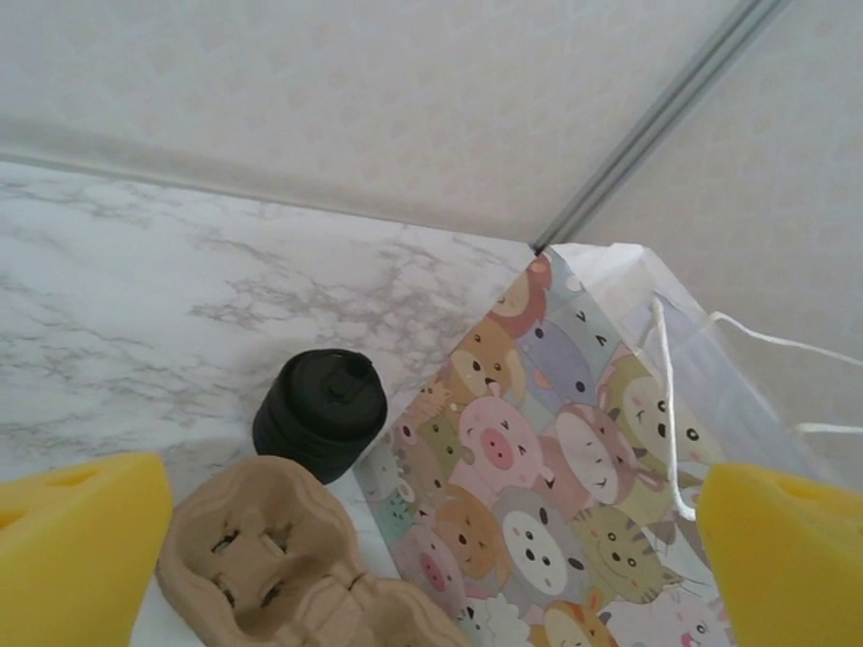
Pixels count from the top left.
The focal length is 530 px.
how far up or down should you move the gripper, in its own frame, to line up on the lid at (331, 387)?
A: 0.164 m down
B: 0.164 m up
A
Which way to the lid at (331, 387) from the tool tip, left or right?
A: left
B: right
A
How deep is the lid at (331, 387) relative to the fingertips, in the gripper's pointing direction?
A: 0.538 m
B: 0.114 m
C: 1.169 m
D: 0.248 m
D
